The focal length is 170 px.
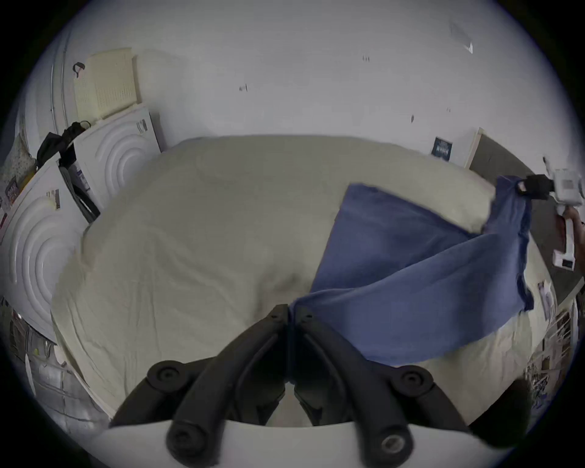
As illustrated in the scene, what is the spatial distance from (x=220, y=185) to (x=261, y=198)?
0.460 feet

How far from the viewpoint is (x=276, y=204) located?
374 mm

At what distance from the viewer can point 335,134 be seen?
2.839 feet

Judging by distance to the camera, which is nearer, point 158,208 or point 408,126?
point 158,208

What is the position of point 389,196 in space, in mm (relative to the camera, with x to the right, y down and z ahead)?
(250, -99, 399)

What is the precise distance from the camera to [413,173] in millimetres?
556

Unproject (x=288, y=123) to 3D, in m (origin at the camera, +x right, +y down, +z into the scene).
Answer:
(-0.025, -0.612, 0.827)

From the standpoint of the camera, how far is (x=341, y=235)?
314mm

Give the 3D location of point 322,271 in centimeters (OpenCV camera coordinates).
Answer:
(4.6, 5.8, 26.7)

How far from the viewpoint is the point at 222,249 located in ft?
0.959

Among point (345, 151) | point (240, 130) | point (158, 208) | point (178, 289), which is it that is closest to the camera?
point (178, 289)

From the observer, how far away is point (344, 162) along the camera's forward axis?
0.560 meters

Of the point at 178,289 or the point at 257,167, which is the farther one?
the point at 257,167

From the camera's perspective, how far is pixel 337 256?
0.934 ft

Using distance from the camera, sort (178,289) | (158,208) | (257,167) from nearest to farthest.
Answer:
(178,289)
(158,208)
(257,167)

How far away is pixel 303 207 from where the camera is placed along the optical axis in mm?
369

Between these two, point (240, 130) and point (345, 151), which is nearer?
point (345, 151)

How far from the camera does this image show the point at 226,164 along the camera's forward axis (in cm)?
53.4

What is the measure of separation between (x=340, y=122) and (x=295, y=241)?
0.857 meters

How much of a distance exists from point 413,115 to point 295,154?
84.8 centimetres

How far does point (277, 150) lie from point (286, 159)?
0.111m

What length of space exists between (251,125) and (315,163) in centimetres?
56.5

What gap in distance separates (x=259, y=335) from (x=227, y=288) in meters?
0.193
